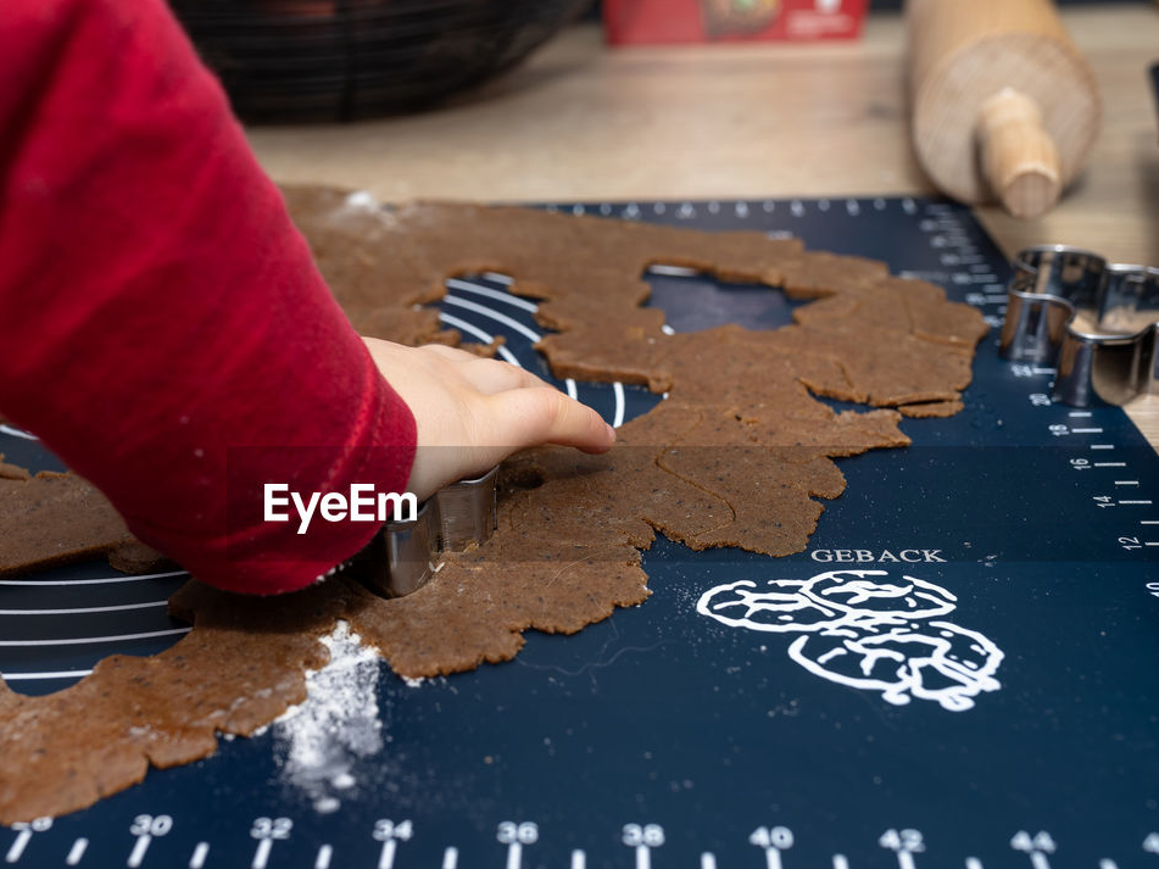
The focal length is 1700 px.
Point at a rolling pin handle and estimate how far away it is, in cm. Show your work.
Location: (1018, 155)
Endpoints: (1001, 90), (1036, 216)
Apparent span = √((1036 - 1001)² + (216 - 90)²) = 131 px
Real span ≈ 4.3 cm
Depth = focal length × real span / apparent span = 1700 × 4.3 / 131 = 55.8 cm
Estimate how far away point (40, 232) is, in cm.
30.9
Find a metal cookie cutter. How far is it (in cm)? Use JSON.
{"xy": [1105, 328], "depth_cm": 52.0}
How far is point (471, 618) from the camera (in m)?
0.387
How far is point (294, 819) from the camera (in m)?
0.338
